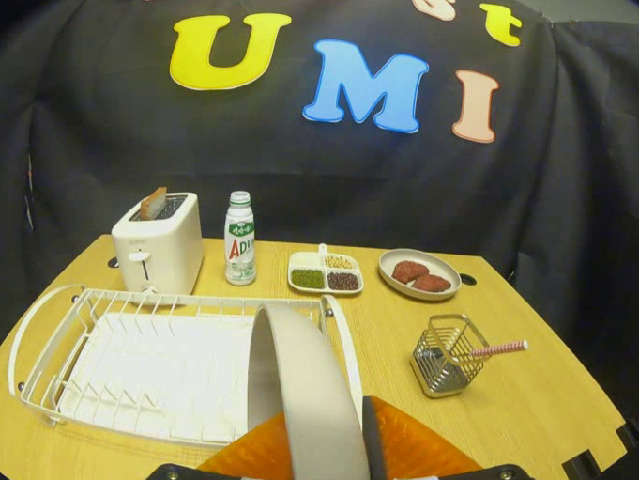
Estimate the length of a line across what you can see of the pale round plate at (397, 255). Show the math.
Real span: about 19.5 cm
Edges: (379, 261), (459, 288)
Span in the image = sqrt((459 - 379)^2 + (288 - 261)^2) = 84 px
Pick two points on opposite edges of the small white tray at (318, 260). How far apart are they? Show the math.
Real span: about 15.7 cm
Edges: (288, 266), (360, 271)
Span in the image = sqrt((360 - 288)^2 + (271 - 266)^2) = 72 px
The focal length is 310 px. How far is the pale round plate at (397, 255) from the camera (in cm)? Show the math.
Depth = focal length * real span / span in the image = 310 * 19.5 / 84 = 72.0 cm
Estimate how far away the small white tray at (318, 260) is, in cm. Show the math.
Depth = focal length * real span / span in the image = 310 * 15.7 / 72 = 67.6 cm
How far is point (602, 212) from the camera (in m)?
0.707
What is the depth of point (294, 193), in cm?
82.1
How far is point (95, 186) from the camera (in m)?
0.617
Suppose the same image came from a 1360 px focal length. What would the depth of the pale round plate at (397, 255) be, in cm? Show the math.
Depth = focal length * real span / span in the image = 1360 * 19.5 / 84 = 315.7 cm
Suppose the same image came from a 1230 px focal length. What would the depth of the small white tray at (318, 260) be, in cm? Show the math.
Depth = focal length * real span / span in the image = 1230 * 15.7 / 72 = 268.2 cm
